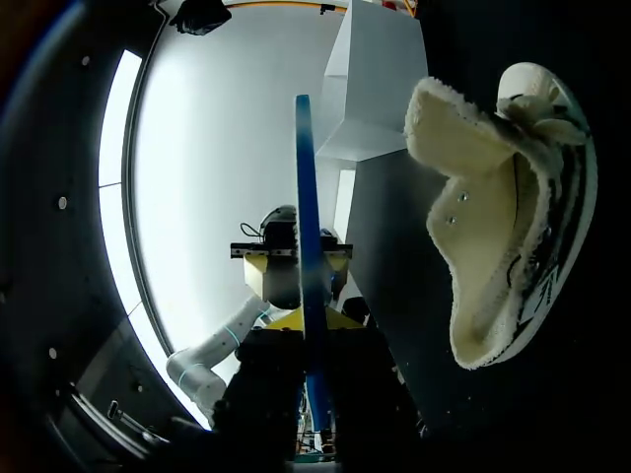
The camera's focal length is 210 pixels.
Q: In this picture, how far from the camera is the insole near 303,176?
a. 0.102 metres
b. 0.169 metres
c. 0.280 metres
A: a. 0.102 metres
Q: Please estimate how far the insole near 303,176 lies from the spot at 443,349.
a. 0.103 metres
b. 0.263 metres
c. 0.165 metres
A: b. 0.263 metres
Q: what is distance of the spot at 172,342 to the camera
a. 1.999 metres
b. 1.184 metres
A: a. 1.999 metres
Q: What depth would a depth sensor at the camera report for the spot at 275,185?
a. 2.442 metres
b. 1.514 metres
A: b. 1.514 metres
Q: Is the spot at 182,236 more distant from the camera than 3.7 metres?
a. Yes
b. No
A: b. No
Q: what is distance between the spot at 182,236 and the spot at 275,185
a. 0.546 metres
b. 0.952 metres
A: b. 0.952 metres
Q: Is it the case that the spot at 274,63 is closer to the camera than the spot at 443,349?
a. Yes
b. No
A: b. No
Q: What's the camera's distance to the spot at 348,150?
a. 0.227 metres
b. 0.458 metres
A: b. 0.458 metres
